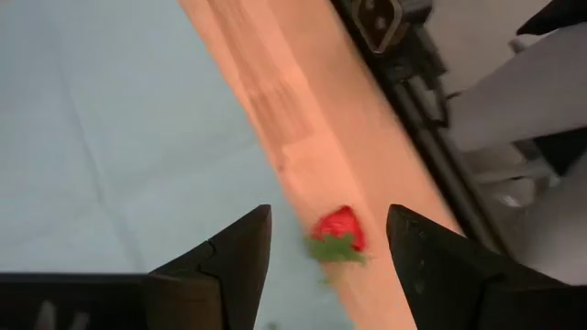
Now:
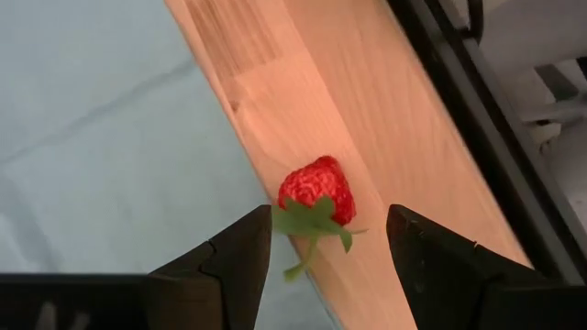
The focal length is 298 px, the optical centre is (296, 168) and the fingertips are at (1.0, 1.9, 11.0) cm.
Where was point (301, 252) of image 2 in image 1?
[327, 272]
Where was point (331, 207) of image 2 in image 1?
[351, 239]
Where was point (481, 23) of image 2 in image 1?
[448, 117]
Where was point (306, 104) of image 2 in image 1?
[331, 169]
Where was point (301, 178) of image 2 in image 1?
[329, 219]
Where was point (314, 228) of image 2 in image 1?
[338, 254]
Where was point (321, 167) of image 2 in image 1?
[343, 212]
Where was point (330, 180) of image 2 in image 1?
[349, 221]
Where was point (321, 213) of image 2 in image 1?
[343, 242]
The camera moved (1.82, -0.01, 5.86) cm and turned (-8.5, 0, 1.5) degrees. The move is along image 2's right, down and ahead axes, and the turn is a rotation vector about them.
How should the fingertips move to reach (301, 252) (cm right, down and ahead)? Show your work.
In image 1: (327, 272)
Lens distortion: small
Without the rotation = (327, 272) rotated by (8.5, 0, -1.5) degrees = (328, 224)
Shift in y = 224 - 252 = -28 px
Pixels from centre = 224 - 168 = 56 px
Depth = (focal length * move down - pixels from centre * move ahead) / shift = (298 * (-0.01) - 56 * 5.86) / (-28) = (-2.98 - 328.16) / (-28) = -331.14 / (-28) = 11.8 cm
Right of the camera = (x - centre x) * depth / focal length = (301 - 296) * 11.8 / 298 = 0.2 cm
Down from the camera = (y - centre y) * depth / focal length = (252 - 168) * 11.8 / 298 = 3.3 cm
Offset = (right, down, depth) - fingertips = (0.2, 3.3, 11.8) - (1.0, 1.9, 11.0) = (-0.8, 1.4, 0.8) cm
Between the fingers? maybe
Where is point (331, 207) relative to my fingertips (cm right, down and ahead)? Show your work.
In image 1: (351, 239)
Lens distortion: small
Without the rotation = (351, 239) rotated by (8.5, 0, -1.5) degrees = (351, 192)
Shift in x = 351 - 331 = 20 px
Pixels from centre = 351 - 296 = 55 px
Depth = (focal length * move right - pixels from centre * move ahead) / shift = (298 * 1.82 - 55 * 5.86) / 20 = (542.36 - 322.3) / 20 = 220.06 / 20 = 11.0 cm
Right of the camera = (x - centre x) * depth / focal length = (331 - 296) * 11.0 / 298 = 1.3 cm
Down from the camera = (y - centre y) * depth / focal length = (207 - 168) * 11.0 / 298 = 1.4 cm
Offset = (right, down, depth) - fingertips = (1.3, 1.4, 11.0) - (1.0, 1.9, 11.0) = (0.3, -0.5, 0.0) cm
Between the fingers? yes
